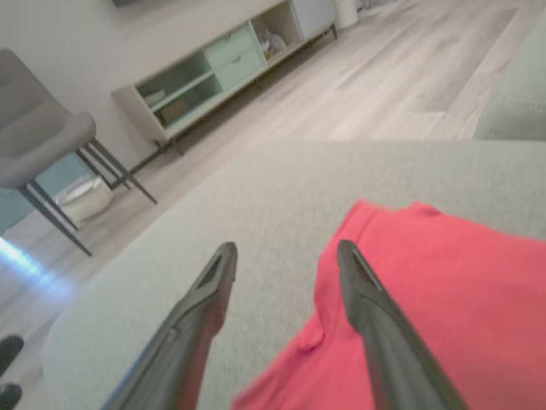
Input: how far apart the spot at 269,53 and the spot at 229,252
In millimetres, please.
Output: 2625 mm
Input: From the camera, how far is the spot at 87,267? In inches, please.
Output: 53.3 in
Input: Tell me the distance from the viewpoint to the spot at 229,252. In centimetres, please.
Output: 10.0 cm
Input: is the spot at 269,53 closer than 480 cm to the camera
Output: yes
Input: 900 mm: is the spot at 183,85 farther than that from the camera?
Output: yes
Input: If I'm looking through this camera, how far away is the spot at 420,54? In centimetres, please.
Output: 156.1 cm
